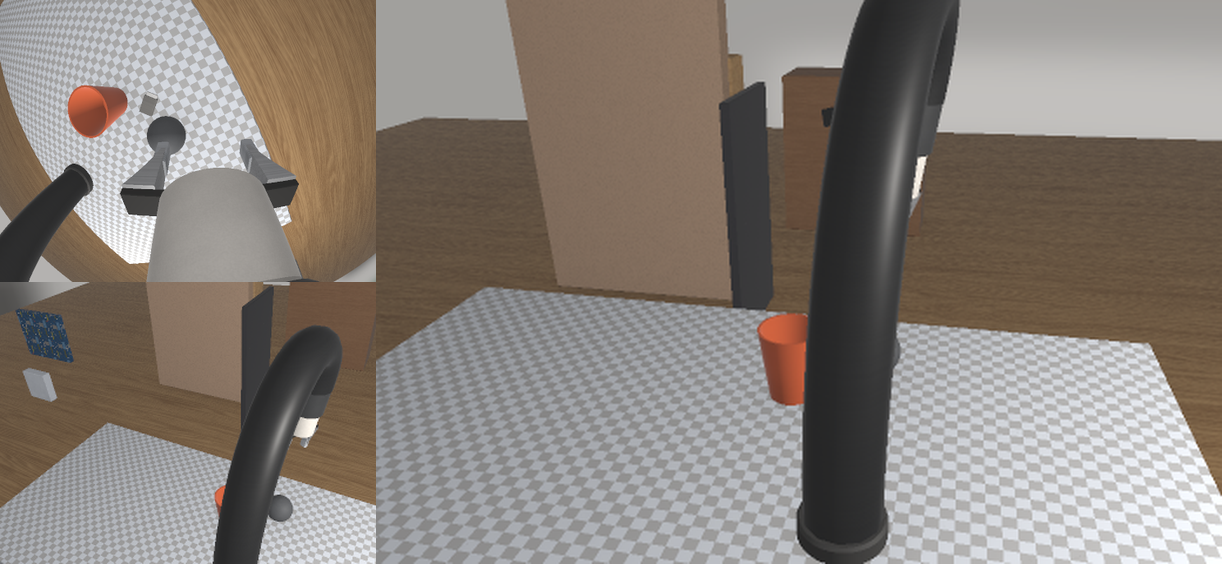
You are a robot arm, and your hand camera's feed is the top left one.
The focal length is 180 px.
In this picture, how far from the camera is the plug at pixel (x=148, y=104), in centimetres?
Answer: 30.8
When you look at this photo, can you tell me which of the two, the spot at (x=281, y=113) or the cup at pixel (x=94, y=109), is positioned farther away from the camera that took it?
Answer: spot at (x=281, y=113)
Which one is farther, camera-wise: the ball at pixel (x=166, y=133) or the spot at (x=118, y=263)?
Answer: spot at (x=118, y=263)
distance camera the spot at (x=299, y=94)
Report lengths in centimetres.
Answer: 87.5
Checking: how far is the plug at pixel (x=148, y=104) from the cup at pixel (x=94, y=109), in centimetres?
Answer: 10.7
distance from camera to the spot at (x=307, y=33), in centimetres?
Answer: 73.5
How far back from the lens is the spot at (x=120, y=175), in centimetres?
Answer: 38.4
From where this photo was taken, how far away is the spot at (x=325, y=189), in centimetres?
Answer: 110.0
